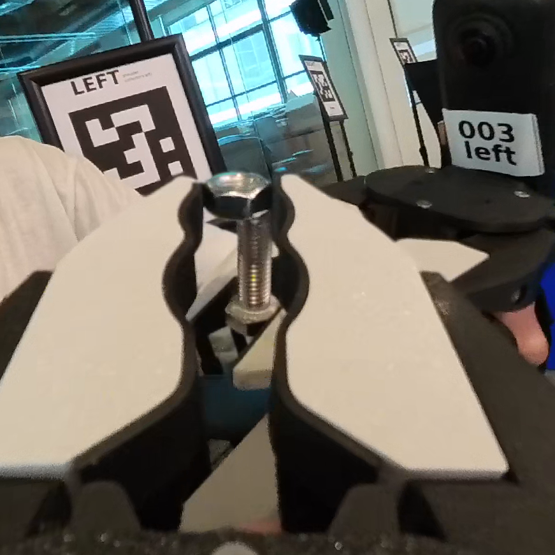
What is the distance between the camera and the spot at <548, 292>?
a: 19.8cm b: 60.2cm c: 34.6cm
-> c
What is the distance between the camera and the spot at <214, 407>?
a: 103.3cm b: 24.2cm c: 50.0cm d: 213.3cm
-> c
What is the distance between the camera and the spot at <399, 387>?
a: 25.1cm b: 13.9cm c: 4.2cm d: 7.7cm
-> d
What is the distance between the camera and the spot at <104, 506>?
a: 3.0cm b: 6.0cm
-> b
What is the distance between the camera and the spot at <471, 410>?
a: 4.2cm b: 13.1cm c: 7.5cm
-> c
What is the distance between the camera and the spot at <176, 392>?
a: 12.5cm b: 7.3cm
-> b
